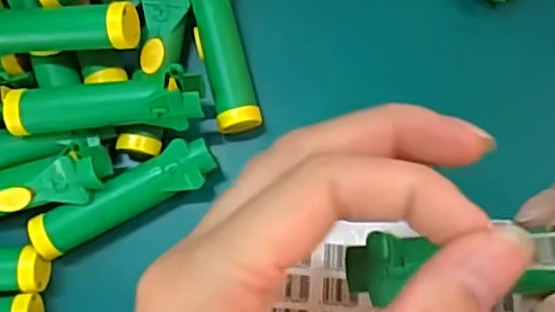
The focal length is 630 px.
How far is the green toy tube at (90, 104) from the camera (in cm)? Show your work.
Edge pixels: (2, 104), (200, 97)
True size: about 8.4 cm
Size in the image = sqrt((200 - 2)^2 + (104 - 97)^2) = 198 px
Distance from the camera = focal length * true size / size in the image = 630 * 8.4 / 198 = 26.7 cm
